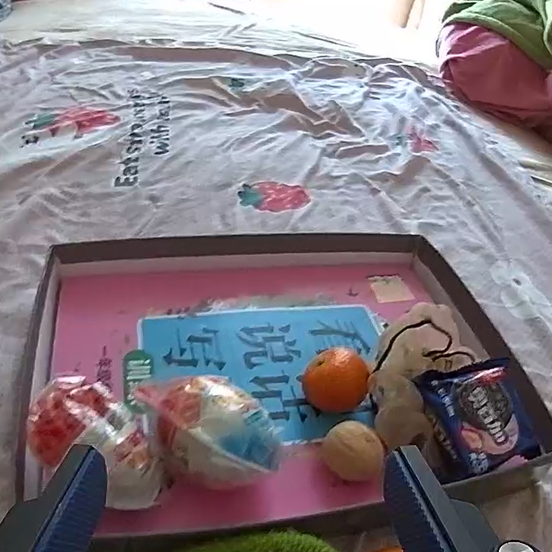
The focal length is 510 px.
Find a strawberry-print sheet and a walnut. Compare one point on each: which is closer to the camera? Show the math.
Strawberry-print sheet: pixel (175, 120), depth ~ 58.2 cm
Walnut: pixel (352, 450), depth ~ 24.9 cm
Compare the depths: 24.9 < 58.2
Closer to the camera: walnut
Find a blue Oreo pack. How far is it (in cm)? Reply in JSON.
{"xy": [478, 419], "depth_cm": 25.4}
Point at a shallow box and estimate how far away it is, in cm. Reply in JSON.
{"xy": [242, 249], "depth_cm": 38.9}
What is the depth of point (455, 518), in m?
0.087
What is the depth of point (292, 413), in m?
0.296
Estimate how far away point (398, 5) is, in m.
2.545
